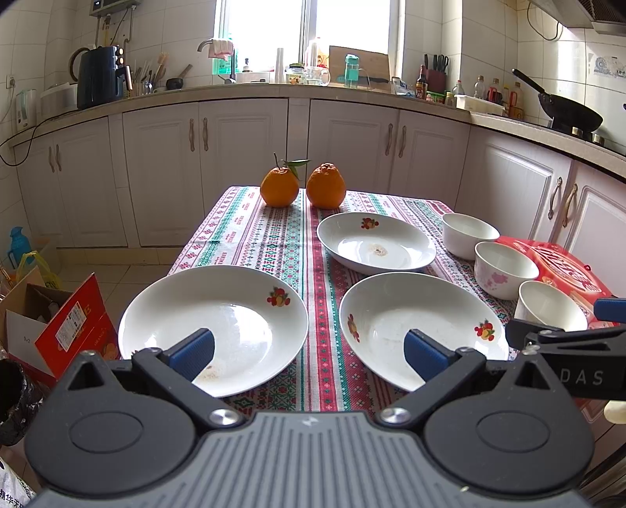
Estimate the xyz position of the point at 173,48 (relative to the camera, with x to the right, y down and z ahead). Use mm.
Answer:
(-777, -1217, 1186)

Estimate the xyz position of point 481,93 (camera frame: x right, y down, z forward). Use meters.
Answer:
(0.920, -0.905, 1.174)

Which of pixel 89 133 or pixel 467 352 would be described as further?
pixel 89 133

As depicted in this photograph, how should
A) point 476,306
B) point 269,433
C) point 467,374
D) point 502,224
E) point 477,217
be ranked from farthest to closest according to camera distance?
point 477,217 > point 502,224 > point 476,306 > point 467,374 > point 269,433

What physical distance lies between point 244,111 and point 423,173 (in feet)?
2.72

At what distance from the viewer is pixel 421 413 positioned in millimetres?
61

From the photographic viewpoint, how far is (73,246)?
1.26 meters

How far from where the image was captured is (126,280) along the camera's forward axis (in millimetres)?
1238

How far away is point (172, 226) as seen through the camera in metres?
1.27

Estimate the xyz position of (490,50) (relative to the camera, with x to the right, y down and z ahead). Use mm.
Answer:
(1025, -1200, 1080)

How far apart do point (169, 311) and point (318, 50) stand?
1.60 m

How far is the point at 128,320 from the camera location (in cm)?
23.7

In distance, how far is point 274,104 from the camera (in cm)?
103.8

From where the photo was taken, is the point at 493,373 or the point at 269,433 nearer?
the point at 269,433

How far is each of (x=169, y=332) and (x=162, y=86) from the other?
1.64 m

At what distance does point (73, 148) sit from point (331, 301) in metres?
1.48

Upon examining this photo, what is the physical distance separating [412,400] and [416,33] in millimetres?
1952

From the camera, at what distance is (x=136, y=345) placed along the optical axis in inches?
8.91

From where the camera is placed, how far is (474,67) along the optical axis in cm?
113.9

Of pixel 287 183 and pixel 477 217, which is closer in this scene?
pixel 287 183

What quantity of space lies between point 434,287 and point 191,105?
114.0cm

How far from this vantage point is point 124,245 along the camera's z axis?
1290 mm

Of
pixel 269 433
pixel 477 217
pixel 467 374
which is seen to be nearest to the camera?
pixel 269 433
